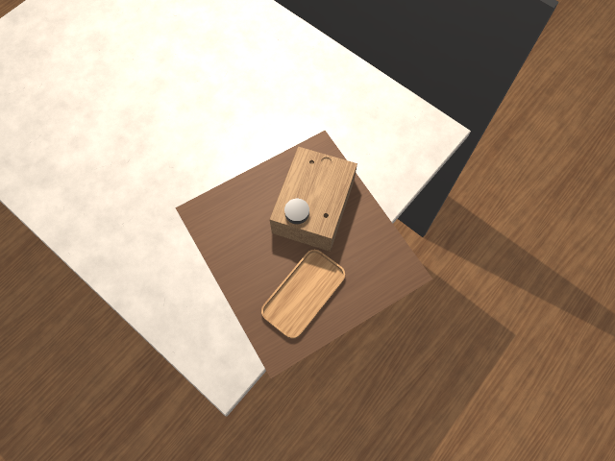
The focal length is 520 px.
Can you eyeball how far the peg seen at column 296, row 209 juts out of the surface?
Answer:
1.7cm
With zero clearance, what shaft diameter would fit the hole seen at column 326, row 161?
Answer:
2.4cm
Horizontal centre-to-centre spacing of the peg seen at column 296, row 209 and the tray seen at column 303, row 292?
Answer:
15.5cm
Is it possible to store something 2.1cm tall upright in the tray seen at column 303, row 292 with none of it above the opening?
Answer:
No
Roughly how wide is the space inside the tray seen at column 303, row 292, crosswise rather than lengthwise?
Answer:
9.2cm
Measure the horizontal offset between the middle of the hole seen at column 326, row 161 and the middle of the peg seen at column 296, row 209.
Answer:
13.8cm
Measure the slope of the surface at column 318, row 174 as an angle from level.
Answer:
0°
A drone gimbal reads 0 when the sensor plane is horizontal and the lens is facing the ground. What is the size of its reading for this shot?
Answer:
22°
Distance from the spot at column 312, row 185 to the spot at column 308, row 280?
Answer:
20.5cm
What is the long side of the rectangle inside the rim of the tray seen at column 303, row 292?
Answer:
18.1cm
